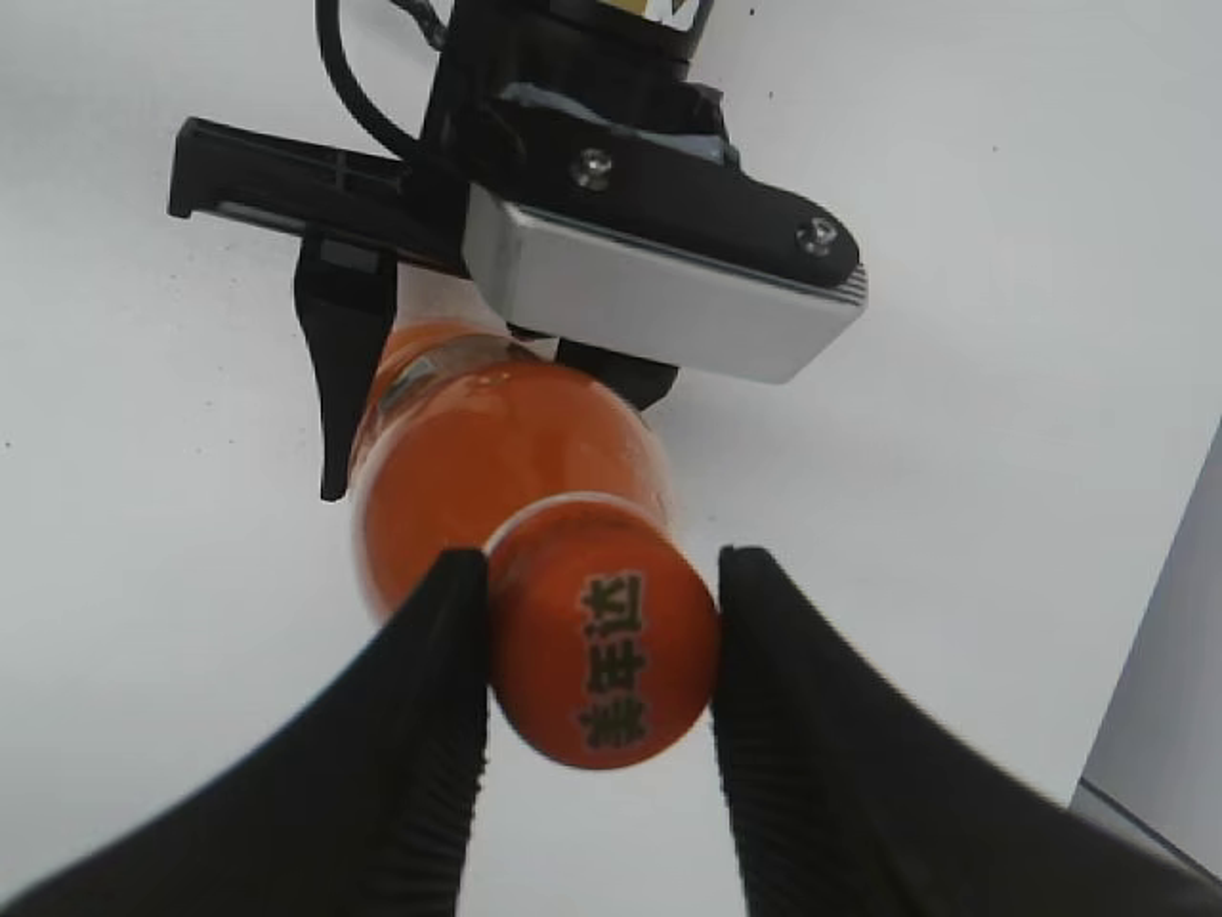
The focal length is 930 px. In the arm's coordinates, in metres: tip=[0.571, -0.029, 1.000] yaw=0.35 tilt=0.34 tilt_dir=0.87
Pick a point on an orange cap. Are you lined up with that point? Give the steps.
Orange cap: at (602, 654)
Going straight down, the gripper lands at: (606, 621)
Gap right in the image ≈ -0.005 m
Gap up in the image ≈ 0.002 m
Image right, in the arm's axes = (cos(yaw), sin(yaw)) = (cos(0.35), sin(0.35)) = (0.939, 0.343)
Image up, in the arm's axes = (-sin(yaw), cos(yaw)) = (-0.343, 0.939)
Move = gap right × image right + gap up × image up = -0.005 × (0.939, 0.343) + 0.002 × (-0.343, 0.939) = (-0.005, 0.000) m
Goal = tip + move = (0.571, -0.029) + (-0.005, 0.000) = (0.566, -0.029) m
Distance to move = √((-0.005)² + 0.000²) = 0.005 m
Lined up (within 0.02 m)? 0.005 < 0.02, so yes
